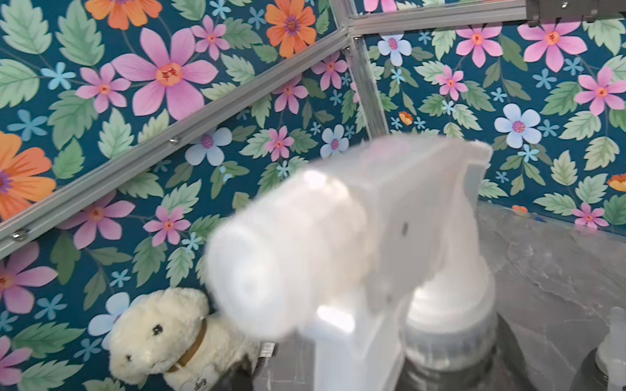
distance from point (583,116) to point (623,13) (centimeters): 15.5
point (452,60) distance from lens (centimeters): 63.8
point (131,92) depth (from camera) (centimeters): 55.7
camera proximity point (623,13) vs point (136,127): point (623,13)
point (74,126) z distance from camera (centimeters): 52.6
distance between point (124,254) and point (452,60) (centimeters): 64.3
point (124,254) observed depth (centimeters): 60.9
